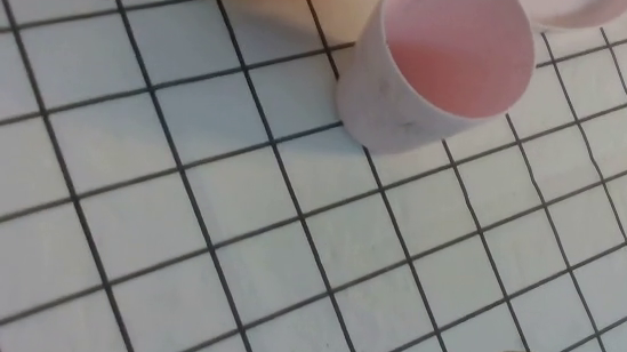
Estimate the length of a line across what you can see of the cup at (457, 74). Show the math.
Actual size ≈ 7.3 cm
Endpoints: (367, 22), (510, 106)
Size in the image = √((510 − 367)² + (106 − 22)²) = 166 px
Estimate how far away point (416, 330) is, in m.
0.364
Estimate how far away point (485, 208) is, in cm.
39.7
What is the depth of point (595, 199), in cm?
43.0
